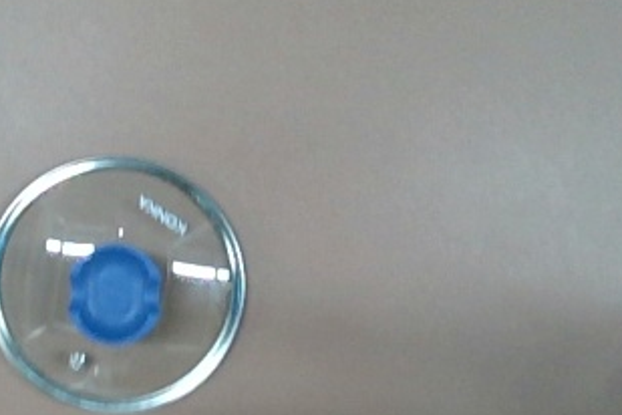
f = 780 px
I need the width of the blue knob located at 115,285. Report lengths in inches. Answer in JSON.
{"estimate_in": 2.1}
How far away does the blue knob located at 115,285 sit from the point where this was shot? Report lengths in inches. Answer in JSON.
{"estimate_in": 18.5}
